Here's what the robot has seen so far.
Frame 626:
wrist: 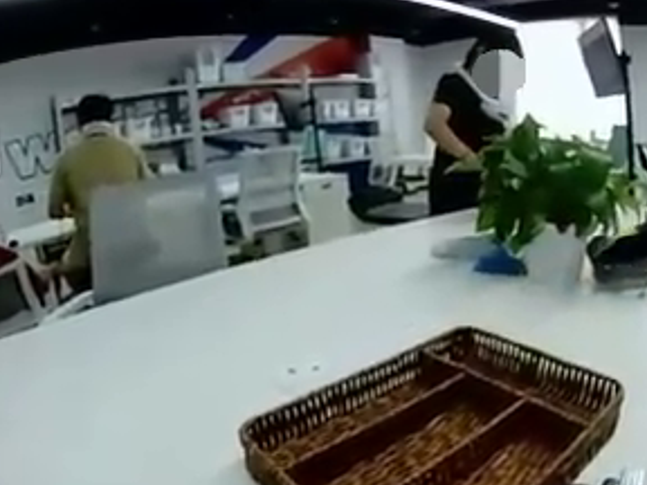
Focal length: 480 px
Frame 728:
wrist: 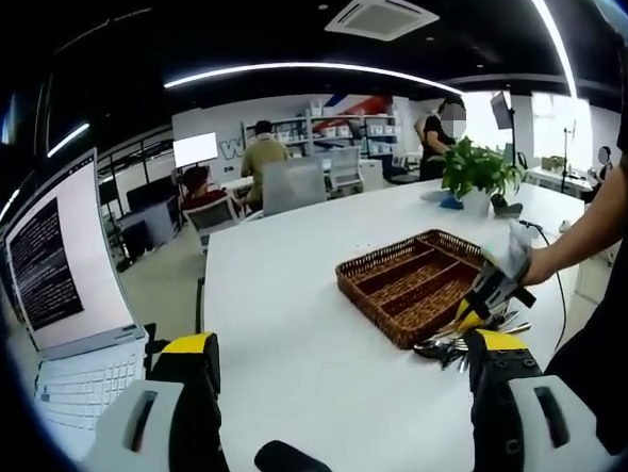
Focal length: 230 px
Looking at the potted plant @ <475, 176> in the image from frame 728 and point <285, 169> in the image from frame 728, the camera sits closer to the potted plant @ <475, 176> in the image from frame 728.
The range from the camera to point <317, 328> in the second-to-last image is 78 cm.
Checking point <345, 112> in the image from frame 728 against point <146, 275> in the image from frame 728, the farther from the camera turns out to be point <345, 112> in the image from frame 728.
